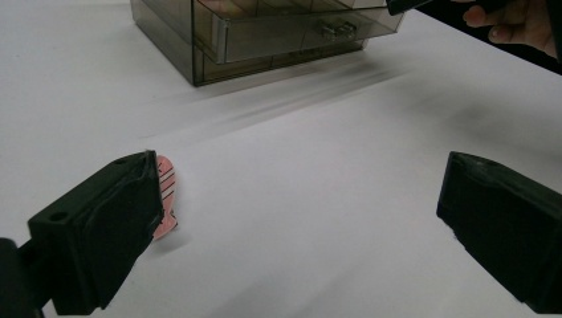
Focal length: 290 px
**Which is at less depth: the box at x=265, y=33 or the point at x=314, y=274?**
Going with the point at x=314, y=274.

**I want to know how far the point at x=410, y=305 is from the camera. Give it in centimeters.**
The camera is 14.0 centimeters from the point at x=410, y=305.

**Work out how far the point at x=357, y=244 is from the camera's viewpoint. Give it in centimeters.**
I'd say 15.8 centimeters.

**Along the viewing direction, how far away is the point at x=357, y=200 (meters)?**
Roughly 0.182 meters from the viewpoint.

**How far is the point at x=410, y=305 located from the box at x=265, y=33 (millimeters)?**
212 millimeters

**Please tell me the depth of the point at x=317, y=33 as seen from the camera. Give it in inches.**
Approximately 10.7 inches.

